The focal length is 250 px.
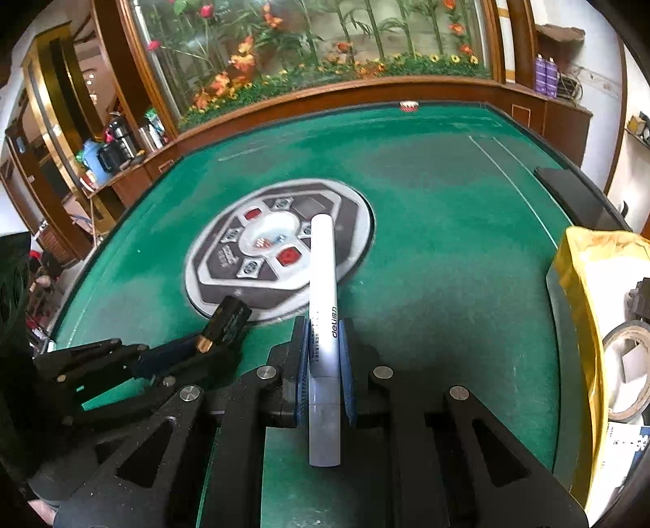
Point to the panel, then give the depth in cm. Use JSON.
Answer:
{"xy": [280, 243], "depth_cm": 21.2}

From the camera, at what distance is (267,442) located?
10.7 centimetres

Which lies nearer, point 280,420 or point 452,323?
point 280,420

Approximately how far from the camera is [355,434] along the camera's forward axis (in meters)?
0.103

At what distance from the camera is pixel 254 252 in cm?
21.3

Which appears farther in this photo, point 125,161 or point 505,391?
point 125,161

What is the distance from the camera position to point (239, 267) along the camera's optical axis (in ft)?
0.669

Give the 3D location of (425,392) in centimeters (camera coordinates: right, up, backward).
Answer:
(3.3, -4.0, -6.7)

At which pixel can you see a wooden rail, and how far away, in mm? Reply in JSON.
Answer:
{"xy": [325, 94], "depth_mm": 946}

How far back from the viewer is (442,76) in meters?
0.825

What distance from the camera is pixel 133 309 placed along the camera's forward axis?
204 mm

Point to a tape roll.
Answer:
(626, 365)

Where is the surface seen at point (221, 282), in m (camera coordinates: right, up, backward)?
(-0.083, -0.014, -0.197)

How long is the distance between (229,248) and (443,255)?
184 millimetres

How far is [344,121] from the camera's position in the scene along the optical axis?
42.0 centimetres

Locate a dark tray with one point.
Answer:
[573,195]

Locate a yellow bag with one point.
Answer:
[582,286]

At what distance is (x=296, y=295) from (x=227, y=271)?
0.073m

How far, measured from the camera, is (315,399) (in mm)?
98

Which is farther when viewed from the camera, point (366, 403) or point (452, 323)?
point (452, 323)

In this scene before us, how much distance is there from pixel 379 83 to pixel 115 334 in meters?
1.205

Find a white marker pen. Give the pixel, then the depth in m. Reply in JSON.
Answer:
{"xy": [322, 284], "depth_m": 0.127}

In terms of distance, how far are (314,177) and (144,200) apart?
405 millimetres
